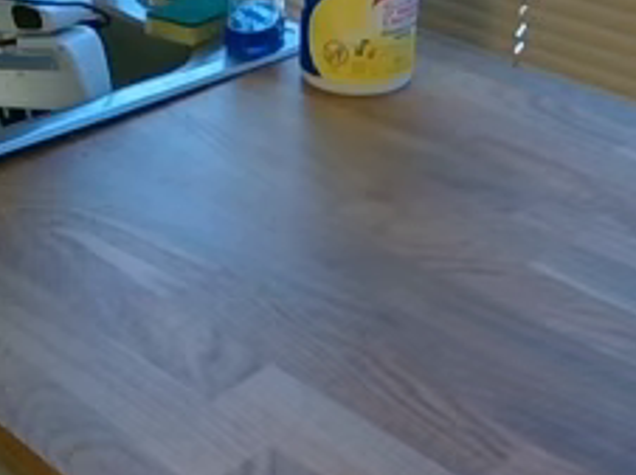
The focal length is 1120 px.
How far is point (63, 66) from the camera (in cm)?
100.8
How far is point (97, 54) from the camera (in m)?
1.011
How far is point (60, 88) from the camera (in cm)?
102.1
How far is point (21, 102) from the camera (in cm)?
105.4
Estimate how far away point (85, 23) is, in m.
1.020
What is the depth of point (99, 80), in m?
1.014
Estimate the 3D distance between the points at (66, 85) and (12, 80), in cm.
6.5
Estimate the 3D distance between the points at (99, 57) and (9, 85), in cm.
10.0
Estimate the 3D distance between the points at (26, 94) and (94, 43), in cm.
8.8
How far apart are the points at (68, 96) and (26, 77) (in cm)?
5.0
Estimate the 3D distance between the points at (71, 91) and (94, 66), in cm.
3.2
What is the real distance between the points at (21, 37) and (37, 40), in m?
0.019
